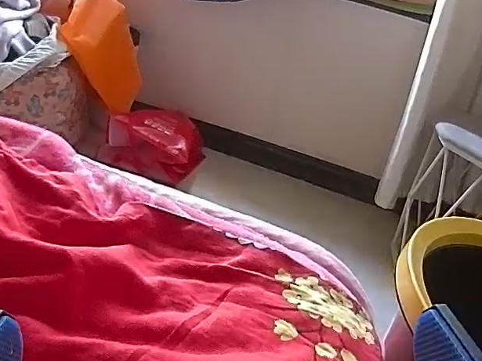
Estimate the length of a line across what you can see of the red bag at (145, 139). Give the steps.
True size ≈ 33.9 cm
Endpoints: (108, 128), (203, 157)
Apparent size = √((203 - 108)² + (157 - 128)²) = 99 px
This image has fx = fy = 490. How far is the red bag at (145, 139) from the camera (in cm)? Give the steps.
Depth = focal length · true size / apparent size = 490 · 33.9 / 99 = 167.8 cm
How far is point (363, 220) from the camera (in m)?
1.503
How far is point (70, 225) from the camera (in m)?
0.374
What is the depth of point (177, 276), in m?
0.375
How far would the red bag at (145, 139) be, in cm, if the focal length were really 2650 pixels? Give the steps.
Depth = focal length · true size / apparent size = 2650 · 33.9 / 99 = 907.4 cm
